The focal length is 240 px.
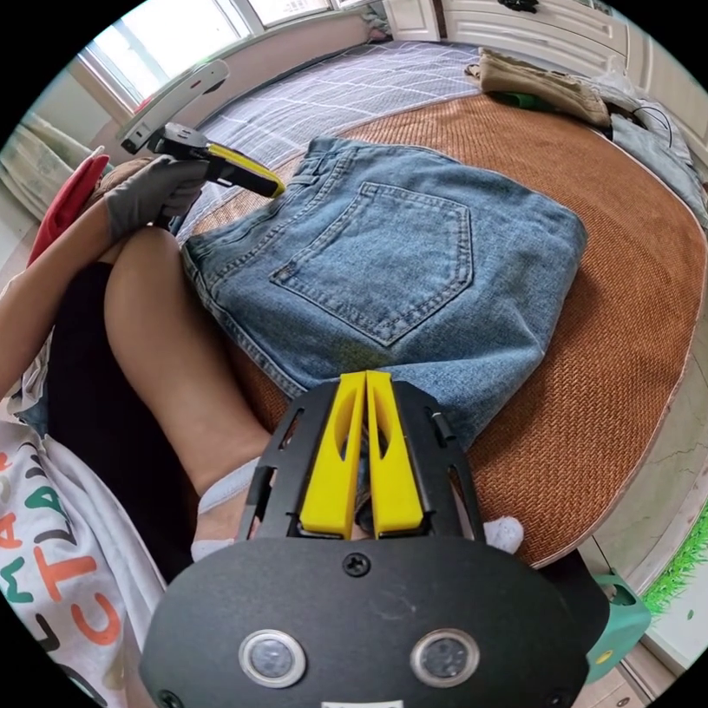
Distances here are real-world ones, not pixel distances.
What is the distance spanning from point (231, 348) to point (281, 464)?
0.194 metres

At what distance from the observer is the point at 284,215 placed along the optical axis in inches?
9.86

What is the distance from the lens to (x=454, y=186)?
0.581 ft

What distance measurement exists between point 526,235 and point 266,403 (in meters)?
0.253

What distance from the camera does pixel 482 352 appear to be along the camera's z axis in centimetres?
15.0

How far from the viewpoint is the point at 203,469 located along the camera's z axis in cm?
15.6

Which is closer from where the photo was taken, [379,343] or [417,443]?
[417,443]

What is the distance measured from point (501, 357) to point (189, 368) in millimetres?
251

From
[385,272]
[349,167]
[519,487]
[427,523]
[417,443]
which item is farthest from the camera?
[349,167]

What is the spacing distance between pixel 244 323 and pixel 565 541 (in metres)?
0.317

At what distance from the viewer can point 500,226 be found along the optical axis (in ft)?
0.515

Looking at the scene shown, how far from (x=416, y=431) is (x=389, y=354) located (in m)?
0.092

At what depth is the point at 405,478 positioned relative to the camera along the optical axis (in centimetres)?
6.6

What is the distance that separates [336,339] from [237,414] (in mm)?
102

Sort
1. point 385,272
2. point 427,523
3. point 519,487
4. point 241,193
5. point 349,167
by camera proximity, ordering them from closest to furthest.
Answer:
point 427,523 < point 519,487 < point 385,272 < point 349,167 < point 241,193

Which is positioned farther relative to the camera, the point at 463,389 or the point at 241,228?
the point at 241,228

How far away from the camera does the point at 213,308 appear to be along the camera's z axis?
0.215 meters

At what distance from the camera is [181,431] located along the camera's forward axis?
0.171 m

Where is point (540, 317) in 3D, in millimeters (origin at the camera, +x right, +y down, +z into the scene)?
(133, -30, 144)

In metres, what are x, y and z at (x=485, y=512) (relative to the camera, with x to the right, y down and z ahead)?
(0.088, 0.106, 0.127)

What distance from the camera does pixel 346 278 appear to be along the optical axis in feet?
0.647

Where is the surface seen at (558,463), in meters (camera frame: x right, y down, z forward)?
(0.145, 0.075, 0.123)
